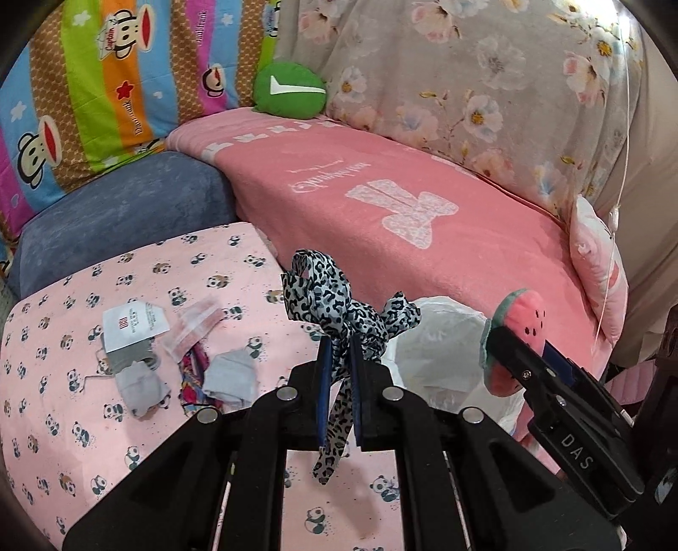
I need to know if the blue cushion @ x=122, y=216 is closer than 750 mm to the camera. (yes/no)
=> yes
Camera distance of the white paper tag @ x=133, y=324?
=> 275 mm
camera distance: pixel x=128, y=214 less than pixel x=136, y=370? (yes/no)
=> no
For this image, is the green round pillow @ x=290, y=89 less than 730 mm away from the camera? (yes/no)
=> no
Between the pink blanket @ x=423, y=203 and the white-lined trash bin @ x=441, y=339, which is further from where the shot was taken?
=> the pink blanket
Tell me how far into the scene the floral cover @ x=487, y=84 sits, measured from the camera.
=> 621 mm
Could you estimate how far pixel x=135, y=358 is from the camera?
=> 248 mm
